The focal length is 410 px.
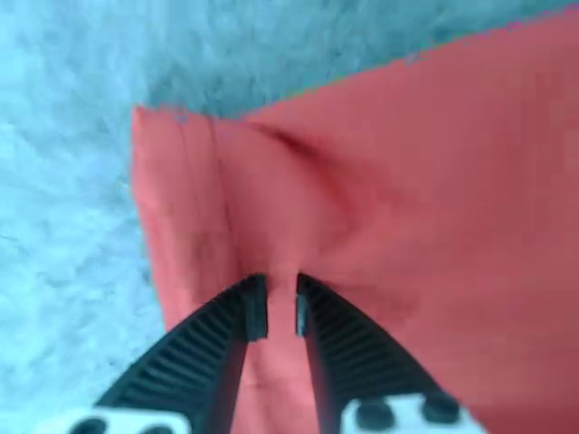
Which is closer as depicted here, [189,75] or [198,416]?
[198,416]

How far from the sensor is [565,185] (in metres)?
0.11

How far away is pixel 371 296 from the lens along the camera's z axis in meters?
0.13

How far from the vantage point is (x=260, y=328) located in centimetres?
12.1

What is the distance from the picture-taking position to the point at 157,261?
12.6 centimetres

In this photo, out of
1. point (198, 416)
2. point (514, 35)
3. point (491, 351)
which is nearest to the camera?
point (198, 416)

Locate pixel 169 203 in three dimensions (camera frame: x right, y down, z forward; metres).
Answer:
(-0.034, -0.004, 0.118)

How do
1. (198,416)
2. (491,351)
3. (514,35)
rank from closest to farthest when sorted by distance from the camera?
(198,416) < (514,35) < (491,351)

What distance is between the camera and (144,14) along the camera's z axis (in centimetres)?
11.3

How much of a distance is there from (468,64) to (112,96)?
0.323ft

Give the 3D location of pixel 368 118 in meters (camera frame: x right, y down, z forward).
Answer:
(0.022, -0.027, 0.112)

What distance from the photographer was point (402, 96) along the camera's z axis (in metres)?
0.11

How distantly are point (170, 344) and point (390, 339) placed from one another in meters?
0.05

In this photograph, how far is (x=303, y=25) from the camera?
113 millimetres

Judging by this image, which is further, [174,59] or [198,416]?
[174,59]

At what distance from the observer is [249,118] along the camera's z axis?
0.381 ft

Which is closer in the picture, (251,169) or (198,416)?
(198,416)

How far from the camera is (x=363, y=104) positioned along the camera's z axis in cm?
11.2

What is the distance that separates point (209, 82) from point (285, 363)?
9.1 centimetres

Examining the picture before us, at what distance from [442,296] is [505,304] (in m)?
0.02

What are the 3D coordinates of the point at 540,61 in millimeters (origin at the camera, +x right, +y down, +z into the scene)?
(65, -40, 105)

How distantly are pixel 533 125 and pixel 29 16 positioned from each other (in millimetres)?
142

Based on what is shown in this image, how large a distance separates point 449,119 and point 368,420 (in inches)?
3.09
